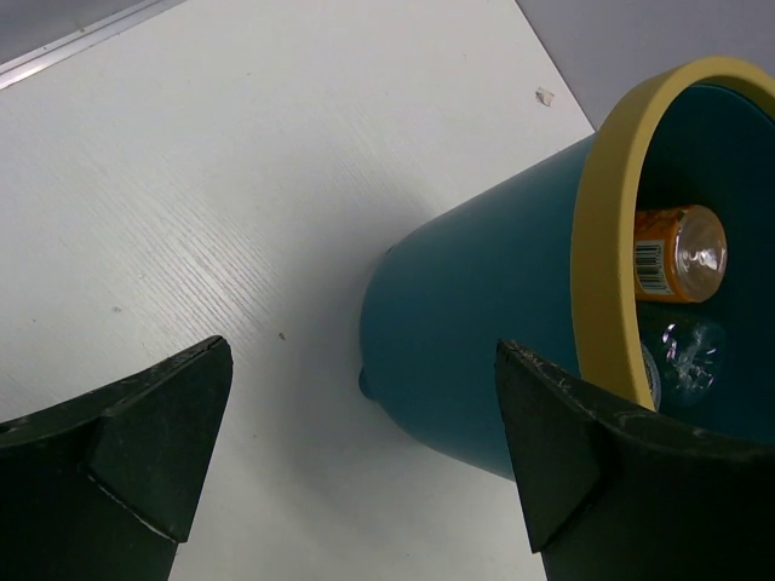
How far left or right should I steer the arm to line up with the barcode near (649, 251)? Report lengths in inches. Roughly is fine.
7 right
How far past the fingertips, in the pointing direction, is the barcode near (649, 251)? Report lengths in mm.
138
